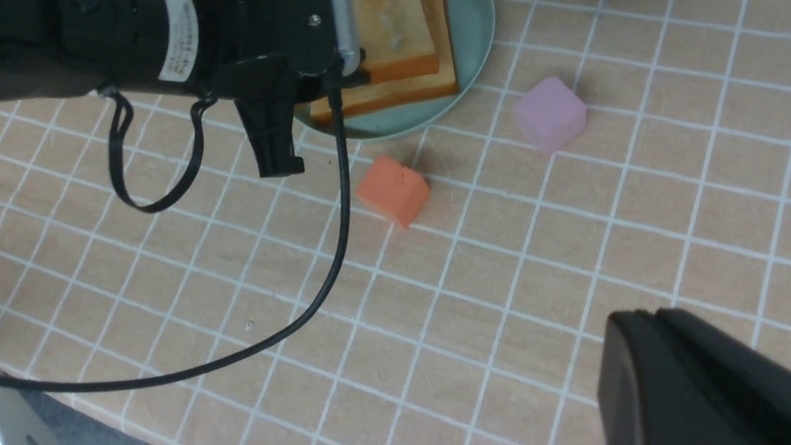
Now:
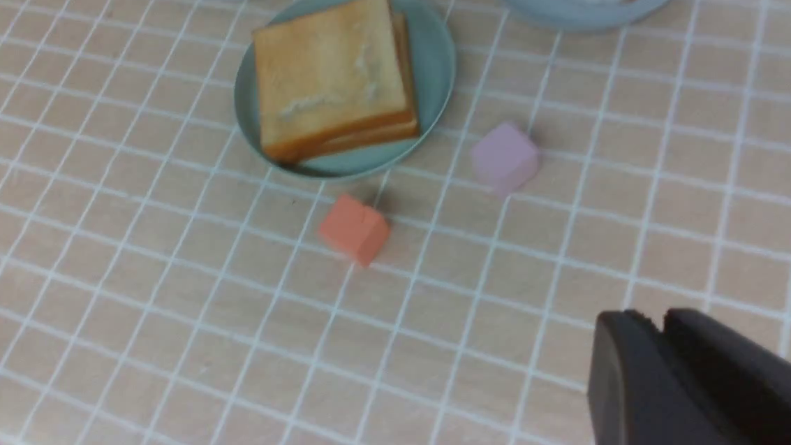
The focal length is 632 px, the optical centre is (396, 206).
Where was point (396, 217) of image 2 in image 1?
[436, 177]
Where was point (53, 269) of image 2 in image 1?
[95, 230]
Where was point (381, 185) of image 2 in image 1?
[419, 145]
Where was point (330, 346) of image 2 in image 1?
[372, 307]
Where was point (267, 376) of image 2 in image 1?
[309, 336]
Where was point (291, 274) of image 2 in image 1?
[331, 235]
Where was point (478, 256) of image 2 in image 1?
[522, 216]
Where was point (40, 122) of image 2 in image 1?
hidden
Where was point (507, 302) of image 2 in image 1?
[553, 263]
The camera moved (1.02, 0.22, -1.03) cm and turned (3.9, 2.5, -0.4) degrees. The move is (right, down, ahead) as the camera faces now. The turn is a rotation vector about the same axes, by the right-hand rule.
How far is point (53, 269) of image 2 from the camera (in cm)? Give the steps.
Match in image 1: (95, 230)
Lens distortion: small
Corrected for the turn = (95, 230) rotated by (-3.9, -2.5, 0.4) degrees = (59, 272)
Shift in x = 59 - 53 = 6 px, too small to triangulate
Estimated depth ≈ 52.4 cm
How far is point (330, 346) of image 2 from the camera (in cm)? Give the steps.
Match in image 1: (372, 307)
Lens distortion: small
Corrected for the turn = (372, 307) rotated by (-3.9, -2.5, 0.4) degrees = (343, 352)
Shift in x = 343 - 330 = 13 px
Pixels from centre = 343 - 396 = -53 px
Depth = (focal length · move right - pixels from centre · move ahead) / shift = (632 · 1.02 - (-53) · (-1.03)) / 13 = (644.64 - 54.59) / 13 = 590.05 / 13 = 45.4 cm
